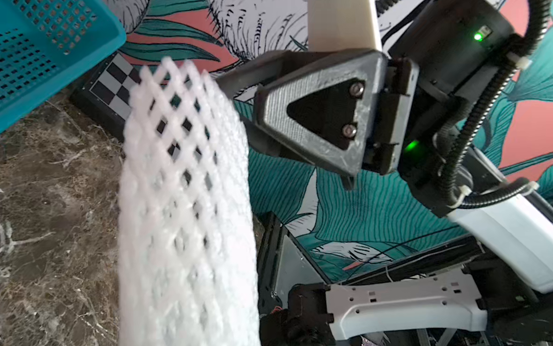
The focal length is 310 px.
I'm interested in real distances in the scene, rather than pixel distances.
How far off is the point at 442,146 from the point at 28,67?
0.512m

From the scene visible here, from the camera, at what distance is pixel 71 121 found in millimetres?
432

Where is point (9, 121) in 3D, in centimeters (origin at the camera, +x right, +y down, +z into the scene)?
(-23.5, -4.3, 25.2)

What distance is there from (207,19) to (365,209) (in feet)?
1.690

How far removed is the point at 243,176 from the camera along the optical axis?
0.309ft

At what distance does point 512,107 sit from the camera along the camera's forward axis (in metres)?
0.620

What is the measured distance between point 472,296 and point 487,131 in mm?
343

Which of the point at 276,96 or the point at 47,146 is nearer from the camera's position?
the point at 276,96

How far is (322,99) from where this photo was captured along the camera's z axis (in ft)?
0.621

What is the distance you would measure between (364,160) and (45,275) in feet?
1.133

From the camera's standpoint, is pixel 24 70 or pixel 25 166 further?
pixel 24 70

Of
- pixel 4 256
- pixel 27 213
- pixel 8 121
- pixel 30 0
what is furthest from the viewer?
pixel 30 0

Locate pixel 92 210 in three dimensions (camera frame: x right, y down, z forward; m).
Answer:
(-0.249, 0.048, 0.396)

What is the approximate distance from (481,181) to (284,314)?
0.347m

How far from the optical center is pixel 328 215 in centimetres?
78.7

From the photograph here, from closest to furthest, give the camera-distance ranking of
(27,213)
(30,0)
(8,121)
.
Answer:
(8,121), (27,213), (30,0)

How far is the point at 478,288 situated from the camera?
0.429 meters

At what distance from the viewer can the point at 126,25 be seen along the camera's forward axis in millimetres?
643

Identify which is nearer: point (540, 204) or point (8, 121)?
point (8, 121)

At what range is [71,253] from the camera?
34.7 centimetres

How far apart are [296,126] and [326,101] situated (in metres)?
0.039

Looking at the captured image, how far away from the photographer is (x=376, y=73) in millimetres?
179

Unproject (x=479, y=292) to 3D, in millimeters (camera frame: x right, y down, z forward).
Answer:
(252, 142, 424)
